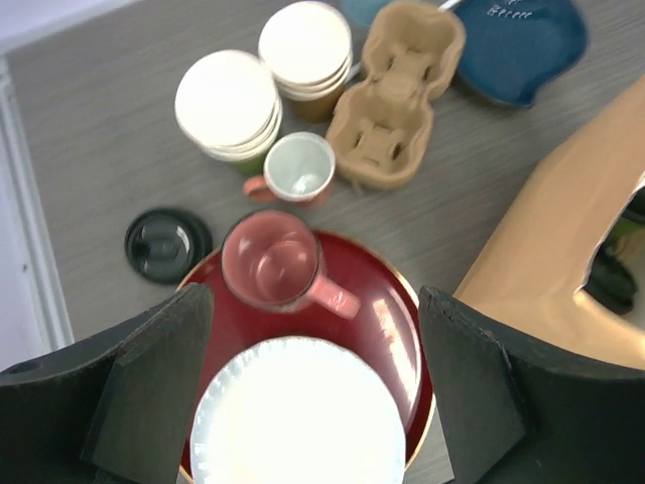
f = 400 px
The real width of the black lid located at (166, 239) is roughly 9 cm.
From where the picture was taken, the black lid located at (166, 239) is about 43 cm away.
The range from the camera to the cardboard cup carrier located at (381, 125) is 46 cm.
